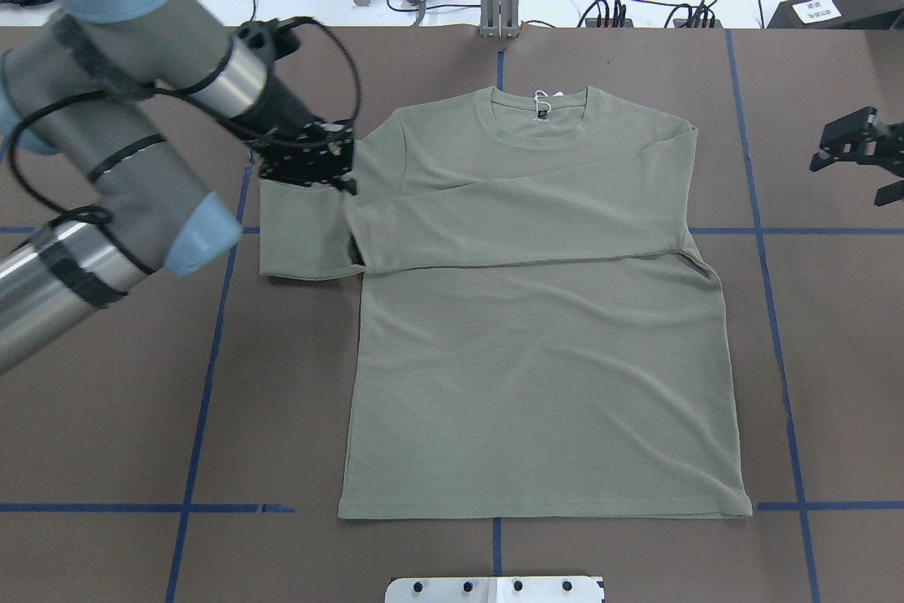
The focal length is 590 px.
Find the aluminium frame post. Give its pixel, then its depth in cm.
(500, 18), 99.2 cm
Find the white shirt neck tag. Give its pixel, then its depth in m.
(541, 107), 0.975 m
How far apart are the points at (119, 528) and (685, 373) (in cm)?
76.5
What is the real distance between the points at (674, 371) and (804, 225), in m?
0.32
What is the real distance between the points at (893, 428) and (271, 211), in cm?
94.5
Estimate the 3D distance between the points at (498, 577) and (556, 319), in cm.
34.7
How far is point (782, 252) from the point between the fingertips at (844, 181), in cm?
22.7
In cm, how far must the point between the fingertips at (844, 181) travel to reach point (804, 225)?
23.9
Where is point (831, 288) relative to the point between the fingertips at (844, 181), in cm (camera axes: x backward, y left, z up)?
-19.0, -8.8, -12.0
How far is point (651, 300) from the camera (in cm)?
85.9
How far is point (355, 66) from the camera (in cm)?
102.1
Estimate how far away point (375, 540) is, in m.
0.74
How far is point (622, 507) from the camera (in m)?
0.76
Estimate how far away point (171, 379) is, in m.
0.82
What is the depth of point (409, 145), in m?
0.94
